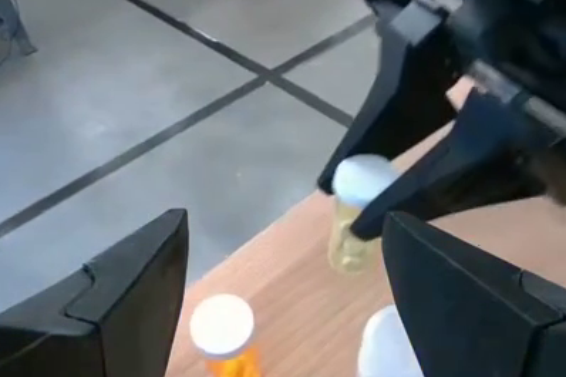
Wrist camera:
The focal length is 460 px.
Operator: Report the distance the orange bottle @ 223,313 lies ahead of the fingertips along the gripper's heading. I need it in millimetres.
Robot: 61 millimetres
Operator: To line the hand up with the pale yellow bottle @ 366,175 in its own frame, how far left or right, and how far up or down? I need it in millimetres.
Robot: 38 millimetres right and 21 millimetres down
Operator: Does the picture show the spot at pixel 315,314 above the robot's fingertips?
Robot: No
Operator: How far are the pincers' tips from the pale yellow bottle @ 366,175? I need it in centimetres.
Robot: 10 centimetres
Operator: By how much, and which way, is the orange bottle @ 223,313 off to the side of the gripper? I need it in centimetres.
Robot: 2 centimetres left
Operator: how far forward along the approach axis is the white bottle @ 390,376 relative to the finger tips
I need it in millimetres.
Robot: 35 millimetres
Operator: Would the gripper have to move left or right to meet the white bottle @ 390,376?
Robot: Right
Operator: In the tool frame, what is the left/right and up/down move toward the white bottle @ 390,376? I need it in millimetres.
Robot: 41 millimetres right and 80 millimetres down
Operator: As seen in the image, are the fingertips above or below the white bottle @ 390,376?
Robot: Above
